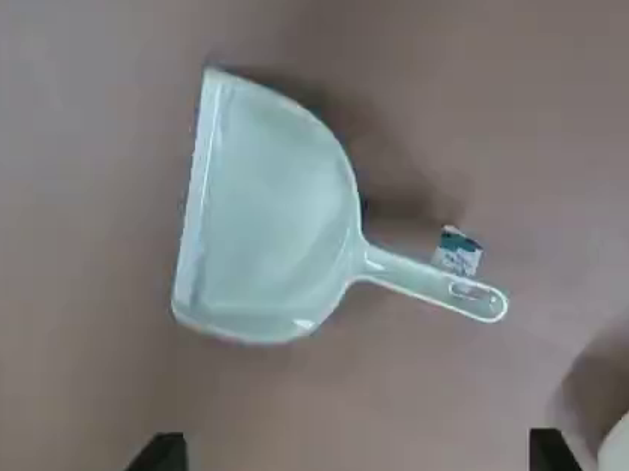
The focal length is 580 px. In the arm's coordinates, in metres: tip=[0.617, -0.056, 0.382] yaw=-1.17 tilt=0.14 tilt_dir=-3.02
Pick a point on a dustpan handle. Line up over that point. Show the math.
Dustpan handle: pixel (401, 273)
Going straight down, the gripper lands at: (403, 186)
Offset right in the image ≈ -0.003 m
Offset up in the image ≈ -0.080 m
Image right, in the arm's axes = (cos(yaw), sin(yaw)) = (cos(-1.17), sin(-1.17)) = (0.390, -0.921)
Image up, in the arm's axes = (-sin(yaw), cos(yaw)) = (0.921, 0.390)
Move = offset right · image right + offset up · image up = -0.003 · (0.390, -0.921) + (-0.080) · (0.921, 0.390) = (-0.075, -0.028) m
Goal = tip + move = (0.617, -0.056) + (-0.075, -0.028) = (0.542, -0.084) m
Distance to move = √((-0.075)² + (-0.028)²) = 0.080 m
Lined up to begin with (within 0.02 m)? 0.080 ≥ 0.02, so no
